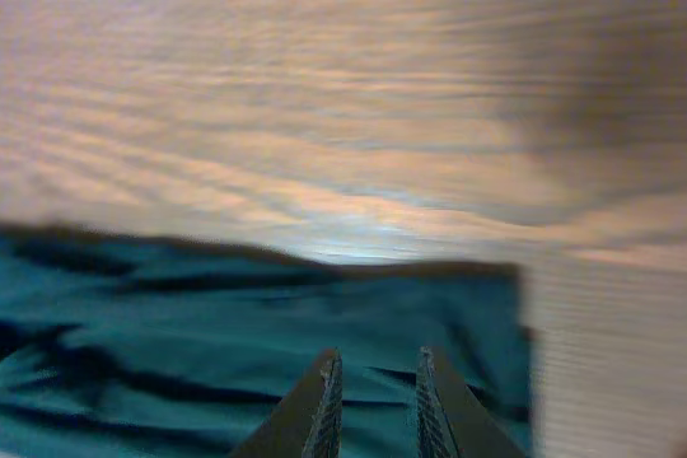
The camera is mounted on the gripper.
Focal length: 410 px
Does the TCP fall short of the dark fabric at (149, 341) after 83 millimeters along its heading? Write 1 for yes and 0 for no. 1
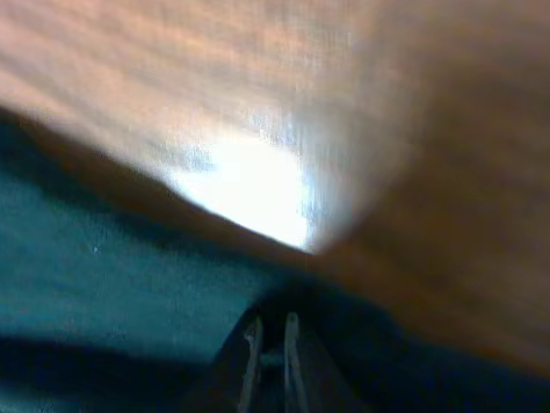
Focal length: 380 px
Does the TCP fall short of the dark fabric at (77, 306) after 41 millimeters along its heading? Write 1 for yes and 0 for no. 0
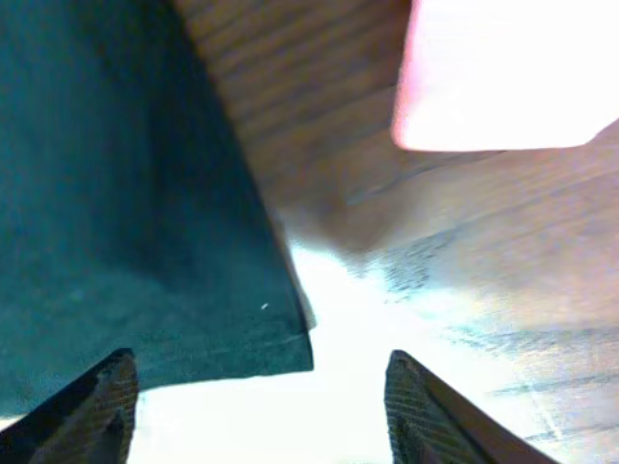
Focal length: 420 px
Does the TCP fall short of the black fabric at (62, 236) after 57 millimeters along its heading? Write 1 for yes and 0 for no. 0
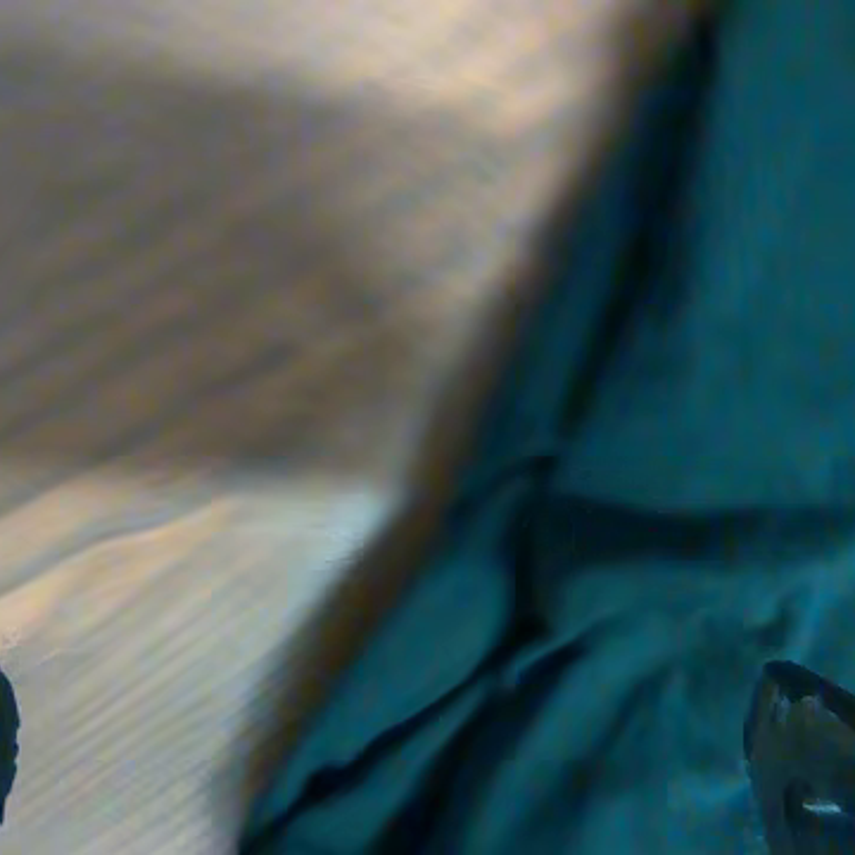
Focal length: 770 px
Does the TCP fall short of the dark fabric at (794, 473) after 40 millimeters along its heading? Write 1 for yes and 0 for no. 1
